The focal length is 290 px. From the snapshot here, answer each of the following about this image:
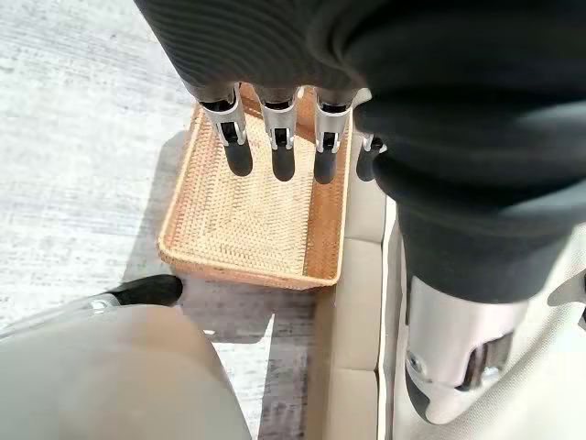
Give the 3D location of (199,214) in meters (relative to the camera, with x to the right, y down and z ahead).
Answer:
(-0.171, -0.037, 0.489)

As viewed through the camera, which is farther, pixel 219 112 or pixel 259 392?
pixel 259 392

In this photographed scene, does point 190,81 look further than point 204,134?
No

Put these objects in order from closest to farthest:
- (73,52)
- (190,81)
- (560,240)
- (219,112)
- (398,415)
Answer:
(560,240) → (190,81) → (219,112) → (398,415) → (73,52)

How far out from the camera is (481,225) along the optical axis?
0.177ft

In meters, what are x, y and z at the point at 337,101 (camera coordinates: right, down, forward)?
(0.017, -0.061, 0.129)

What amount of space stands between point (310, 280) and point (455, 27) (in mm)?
417

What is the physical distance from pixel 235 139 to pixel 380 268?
1.311 ft

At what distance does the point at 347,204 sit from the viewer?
509 mm

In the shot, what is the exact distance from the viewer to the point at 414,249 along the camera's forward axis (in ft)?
0.229

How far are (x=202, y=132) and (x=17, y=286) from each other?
1.306 ft

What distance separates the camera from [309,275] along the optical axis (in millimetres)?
535

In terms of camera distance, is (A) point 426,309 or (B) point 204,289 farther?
(B) point 204,289

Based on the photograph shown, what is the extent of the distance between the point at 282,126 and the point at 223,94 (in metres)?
0.051

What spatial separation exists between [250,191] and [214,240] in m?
0.120

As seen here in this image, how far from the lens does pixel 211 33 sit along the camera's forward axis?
6.9cm

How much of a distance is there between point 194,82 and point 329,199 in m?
0.456

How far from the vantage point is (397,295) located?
0.486 metres

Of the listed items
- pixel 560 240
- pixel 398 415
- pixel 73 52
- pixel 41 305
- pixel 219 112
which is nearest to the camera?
pixel 560 240

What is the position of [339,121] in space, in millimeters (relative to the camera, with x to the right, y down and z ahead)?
(20, -59, 147)

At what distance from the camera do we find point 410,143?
0.057 meters

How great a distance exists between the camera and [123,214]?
0.545 metres

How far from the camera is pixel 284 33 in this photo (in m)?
0.064
